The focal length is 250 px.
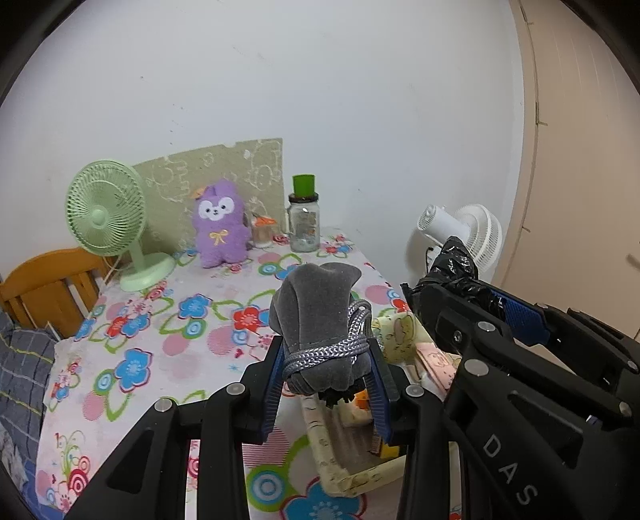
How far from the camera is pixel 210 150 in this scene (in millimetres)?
536

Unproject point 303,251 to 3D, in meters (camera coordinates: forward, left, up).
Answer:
(0.614, 0.049, 0.070)

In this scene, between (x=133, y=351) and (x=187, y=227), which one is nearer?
(x=133, y=351)

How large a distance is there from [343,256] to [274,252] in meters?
0.173

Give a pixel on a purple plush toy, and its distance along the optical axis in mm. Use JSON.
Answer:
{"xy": [219, 224], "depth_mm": 537}

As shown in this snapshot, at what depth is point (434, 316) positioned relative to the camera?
4.28 inches

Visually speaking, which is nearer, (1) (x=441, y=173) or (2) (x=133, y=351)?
(2) (x=133, y=351)

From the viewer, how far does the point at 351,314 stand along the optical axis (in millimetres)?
102

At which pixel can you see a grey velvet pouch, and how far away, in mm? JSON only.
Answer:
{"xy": [316, 308], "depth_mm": 92}

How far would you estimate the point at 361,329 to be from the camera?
0.099 meters

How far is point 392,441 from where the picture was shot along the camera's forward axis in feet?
0.202

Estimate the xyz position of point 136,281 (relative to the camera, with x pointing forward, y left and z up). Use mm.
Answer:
(479, 456, -6)

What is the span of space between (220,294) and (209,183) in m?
0.326

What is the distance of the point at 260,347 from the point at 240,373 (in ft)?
0.179

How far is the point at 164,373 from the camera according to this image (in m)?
0.298

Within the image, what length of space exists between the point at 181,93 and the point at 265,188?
1.241 feet

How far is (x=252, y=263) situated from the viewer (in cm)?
57.1

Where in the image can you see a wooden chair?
(44, 288)

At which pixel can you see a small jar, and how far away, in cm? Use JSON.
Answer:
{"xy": [262, 232], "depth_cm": 61.6}

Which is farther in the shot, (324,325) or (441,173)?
(441,173)

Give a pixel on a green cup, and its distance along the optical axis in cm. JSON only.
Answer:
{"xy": [304, 185], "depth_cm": 53.5}

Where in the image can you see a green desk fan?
(108,216)

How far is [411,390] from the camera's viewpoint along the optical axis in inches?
2.88
